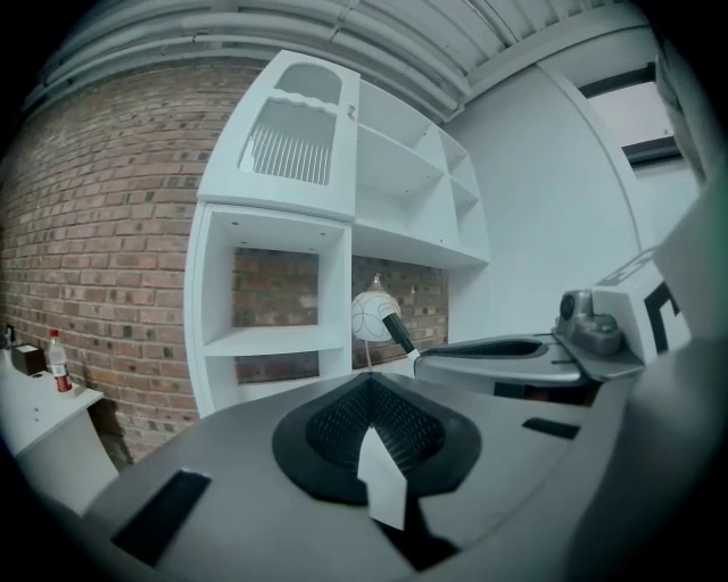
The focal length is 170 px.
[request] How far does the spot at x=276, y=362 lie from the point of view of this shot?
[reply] Approximately 0.524 m
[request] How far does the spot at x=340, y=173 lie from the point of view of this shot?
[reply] Approximately 0.327 m
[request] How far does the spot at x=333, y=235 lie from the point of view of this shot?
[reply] Approximately 0.383 m
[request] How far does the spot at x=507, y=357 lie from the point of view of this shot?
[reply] Approximately 0.080 m
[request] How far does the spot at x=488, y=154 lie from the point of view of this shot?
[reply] Approximately 0.651 m
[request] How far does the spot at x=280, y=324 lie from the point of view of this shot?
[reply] Approximately 0.540 m
